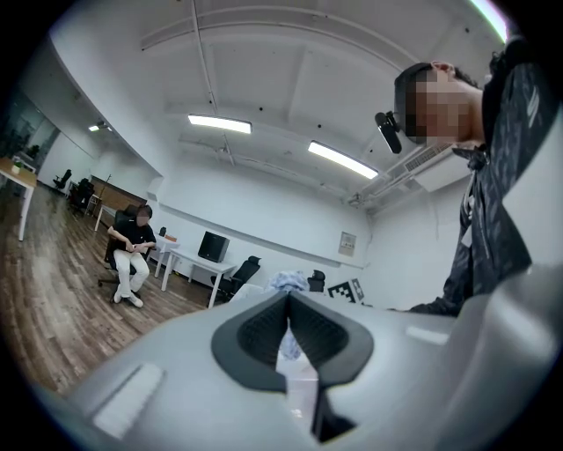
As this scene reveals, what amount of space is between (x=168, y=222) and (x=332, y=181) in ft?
13.813

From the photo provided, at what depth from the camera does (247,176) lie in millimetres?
3168

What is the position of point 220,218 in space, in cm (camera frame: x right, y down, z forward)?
(-152.5, -16.5, 290.2)

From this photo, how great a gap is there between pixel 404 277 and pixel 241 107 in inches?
174.52

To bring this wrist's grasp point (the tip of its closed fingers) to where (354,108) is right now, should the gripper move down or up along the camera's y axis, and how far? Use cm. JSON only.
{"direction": "up", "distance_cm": 184.6}

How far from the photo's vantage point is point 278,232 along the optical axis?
3017 mm

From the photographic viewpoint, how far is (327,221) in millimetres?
3223

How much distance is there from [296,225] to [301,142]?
1.767 meters

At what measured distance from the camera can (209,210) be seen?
2900mm

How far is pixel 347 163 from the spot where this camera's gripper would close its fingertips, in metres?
2.261

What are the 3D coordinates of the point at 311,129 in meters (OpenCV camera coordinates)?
(0.470, -1.737, 2.067)

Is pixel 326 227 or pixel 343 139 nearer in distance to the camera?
pixel 343 139

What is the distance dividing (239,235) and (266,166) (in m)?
1.778

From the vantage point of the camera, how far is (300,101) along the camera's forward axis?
5.466 ft

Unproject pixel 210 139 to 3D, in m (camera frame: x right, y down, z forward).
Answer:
(-1.897, -2.162, 2.746)

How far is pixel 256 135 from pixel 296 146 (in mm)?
864

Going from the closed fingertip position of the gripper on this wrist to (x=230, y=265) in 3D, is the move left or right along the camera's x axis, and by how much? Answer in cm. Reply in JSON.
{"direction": "left", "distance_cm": 113.4}

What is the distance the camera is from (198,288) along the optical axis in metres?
2.410

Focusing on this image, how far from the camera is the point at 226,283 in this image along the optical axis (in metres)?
2.273

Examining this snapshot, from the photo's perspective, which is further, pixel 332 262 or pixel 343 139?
pixel 332 262

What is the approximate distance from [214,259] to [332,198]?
3.091 metres

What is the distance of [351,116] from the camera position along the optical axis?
1.650 m

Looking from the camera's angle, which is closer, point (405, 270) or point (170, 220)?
point (405, 270)

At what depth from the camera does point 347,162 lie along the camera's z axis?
186.1 cm

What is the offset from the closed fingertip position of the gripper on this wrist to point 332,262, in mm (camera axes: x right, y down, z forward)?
(1152, 858, 2989)
